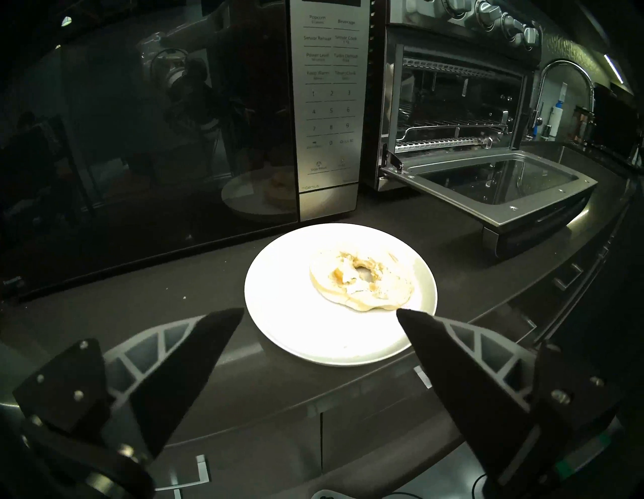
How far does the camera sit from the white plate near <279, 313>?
22.3 cm
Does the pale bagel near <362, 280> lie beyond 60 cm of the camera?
No
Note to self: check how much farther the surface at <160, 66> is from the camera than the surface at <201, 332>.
9.1 cm
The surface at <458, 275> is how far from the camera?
26.7 cm
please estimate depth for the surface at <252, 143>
24.5 cm
